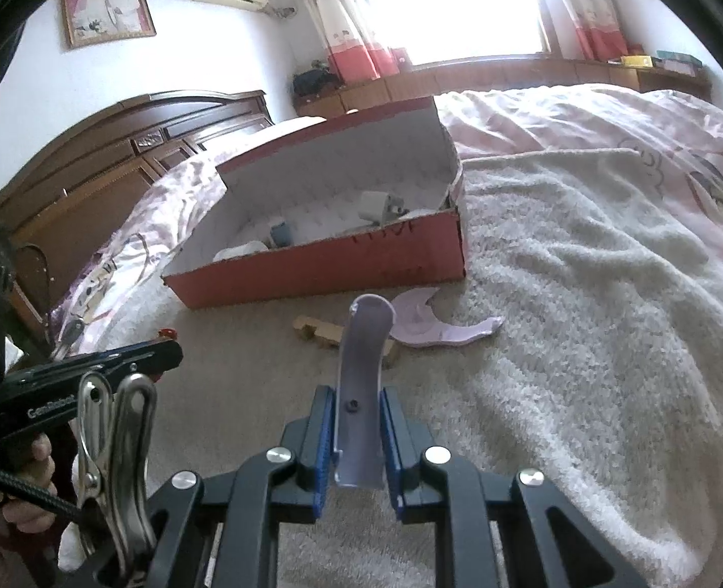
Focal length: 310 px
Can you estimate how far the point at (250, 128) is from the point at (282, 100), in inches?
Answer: 26.1 inches
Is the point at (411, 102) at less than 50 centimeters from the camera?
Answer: yes
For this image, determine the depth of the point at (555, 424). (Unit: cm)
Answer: 11.3 centimeters
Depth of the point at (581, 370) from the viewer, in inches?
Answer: 5.0 inches
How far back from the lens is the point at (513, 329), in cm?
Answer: 15.8 centimeters
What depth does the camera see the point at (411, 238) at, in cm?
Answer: 18.2 centimeters
